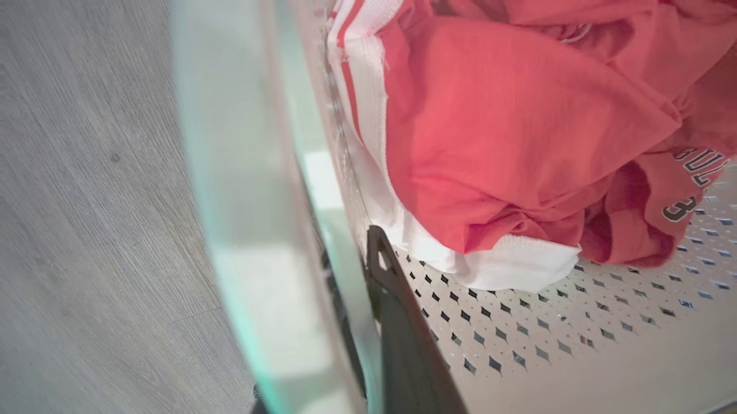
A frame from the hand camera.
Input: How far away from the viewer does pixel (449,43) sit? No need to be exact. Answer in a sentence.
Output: It's roughly 11 centimetres from the lens.
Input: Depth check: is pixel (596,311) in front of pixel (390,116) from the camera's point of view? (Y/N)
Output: N.
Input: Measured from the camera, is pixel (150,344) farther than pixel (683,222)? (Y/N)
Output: Y.
